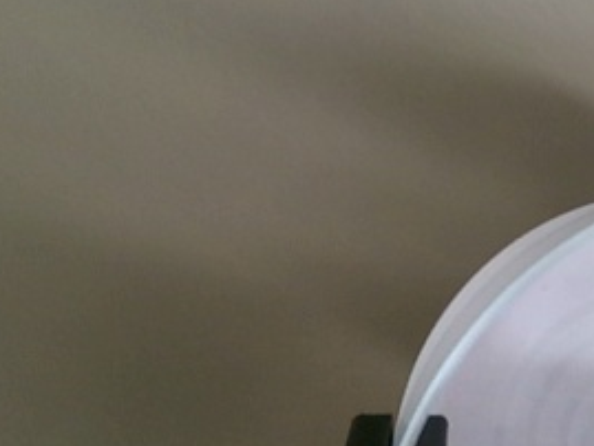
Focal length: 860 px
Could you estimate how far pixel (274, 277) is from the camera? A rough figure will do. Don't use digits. Thirty-six centimetres.
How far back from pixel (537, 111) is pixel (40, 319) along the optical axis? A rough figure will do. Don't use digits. Seven centimetres.
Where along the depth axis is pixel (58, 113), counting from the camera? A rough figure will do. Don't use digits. Thirty-five centimetres.
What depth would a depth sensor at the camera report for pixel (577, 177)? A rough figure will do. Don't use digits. Thirty-two centimetres.
